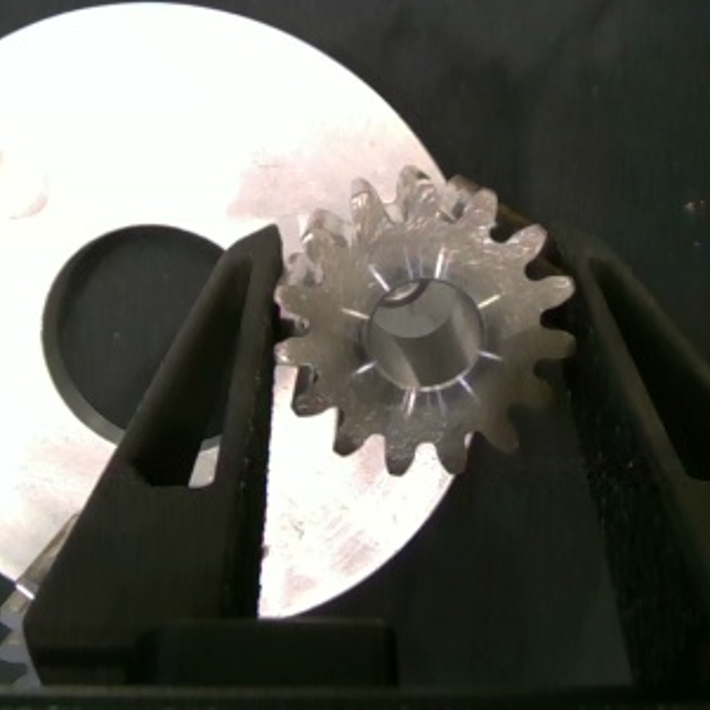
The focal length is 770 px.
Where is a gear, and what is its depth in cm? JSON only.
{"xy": [411, 300], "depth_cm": 10.1}
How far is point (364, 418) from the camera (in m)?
0.104
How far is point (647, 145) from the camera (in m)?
0.154
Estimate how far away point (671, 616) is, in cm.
7.2
